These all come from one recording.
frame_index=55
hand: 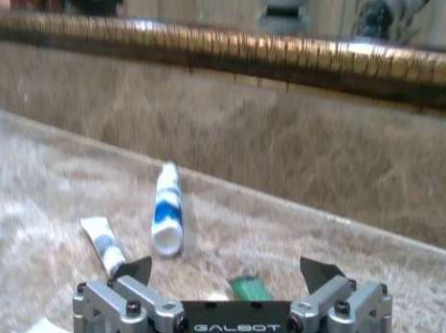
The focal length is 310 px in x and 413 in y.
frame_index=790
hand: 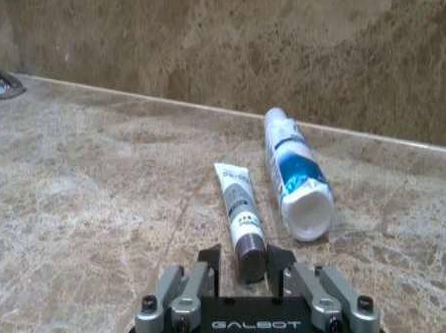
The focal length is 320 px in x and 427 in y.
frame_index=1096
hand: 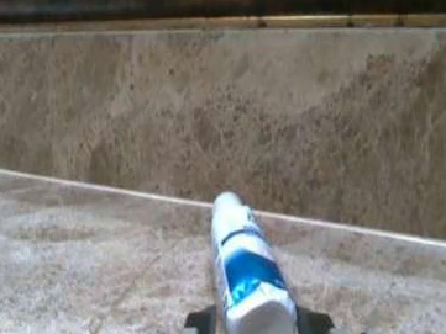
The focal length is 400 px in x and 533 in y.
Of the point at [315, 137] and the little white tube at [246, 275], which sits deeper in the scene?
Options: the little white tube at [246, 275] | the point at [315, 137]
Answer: the point at [315, 137]
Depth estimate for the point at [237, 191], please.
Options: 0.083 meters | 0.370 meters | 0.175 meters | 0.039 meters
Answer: 0.370 meters
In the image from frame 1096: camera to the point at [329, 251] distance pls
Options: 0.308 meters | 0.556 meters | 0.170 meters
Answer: 0.308 meters
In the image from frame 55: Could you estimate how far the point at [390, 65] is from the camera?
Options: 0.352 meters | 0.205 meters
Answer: 0.352 meters
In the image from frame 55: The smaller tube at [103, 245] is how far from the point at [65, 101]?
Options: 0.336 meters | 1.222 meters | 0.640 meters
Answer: 0.336 meters
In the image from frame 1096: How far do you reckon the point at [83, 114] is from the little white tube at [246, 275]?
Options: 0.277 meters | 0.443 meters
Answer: 0.277 meters
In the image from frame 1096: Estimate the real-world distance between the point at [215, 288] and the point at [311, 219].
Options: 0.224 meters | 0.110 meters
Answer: 0.110 meters
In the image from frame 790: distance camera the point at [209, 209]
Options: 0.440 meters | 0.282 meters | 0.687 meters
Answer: 0.282 meters
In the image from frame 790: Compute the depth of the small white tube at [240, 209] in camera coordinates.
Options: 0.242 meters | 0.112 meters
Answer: 0.242 meters
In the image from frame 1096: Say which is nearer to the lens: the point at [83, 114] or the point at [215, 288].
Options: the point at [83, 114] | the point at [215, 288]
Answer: the point at [215, 288]
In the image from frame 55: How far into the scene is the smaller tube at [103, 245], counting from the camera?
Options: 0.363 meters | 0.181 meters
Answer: 0.363 meters
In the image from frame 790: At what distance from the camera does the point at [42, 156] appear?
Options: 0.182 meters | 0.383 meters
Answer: 0.383 meters
